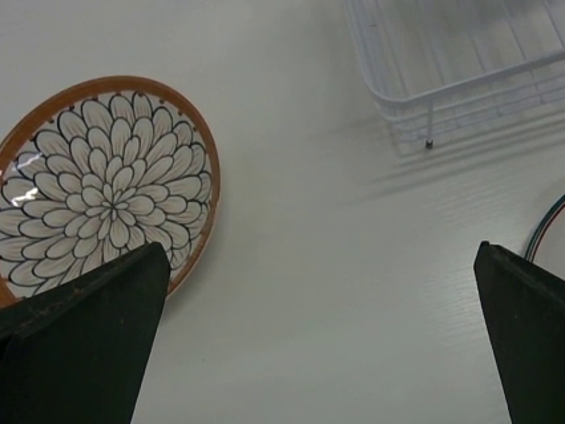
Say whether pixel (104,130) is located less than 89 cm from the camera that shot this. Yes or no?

yes

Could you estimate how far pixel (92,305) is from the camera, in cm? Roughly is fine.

11 cm

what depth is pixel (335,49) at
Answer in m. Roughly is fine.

0.43 m

